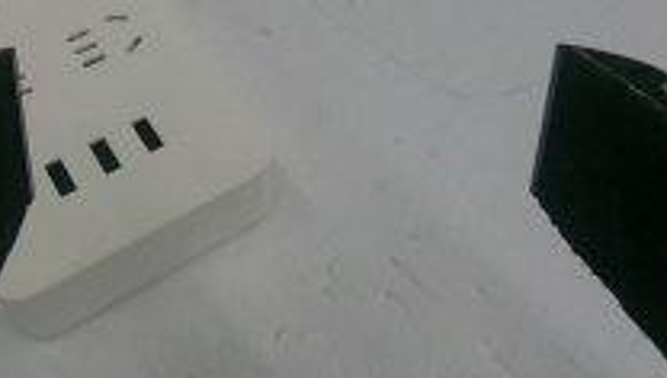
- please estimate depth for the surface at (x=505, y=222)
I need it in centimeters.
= 23.2
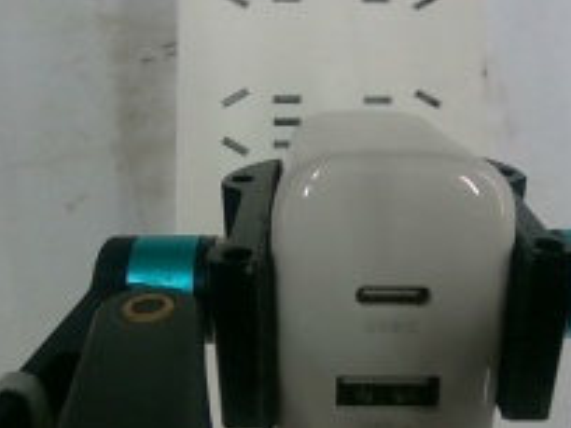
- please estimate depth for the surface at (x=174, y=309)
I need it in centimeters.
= 7.7
